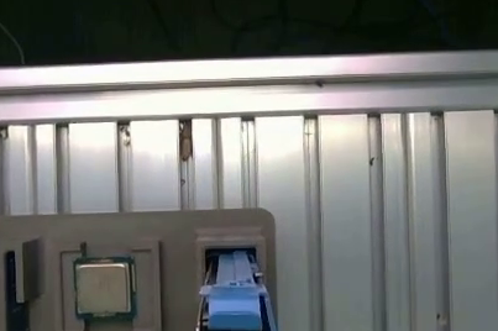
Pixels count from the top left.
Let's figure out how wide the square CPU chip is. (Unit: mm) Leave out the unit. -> 36
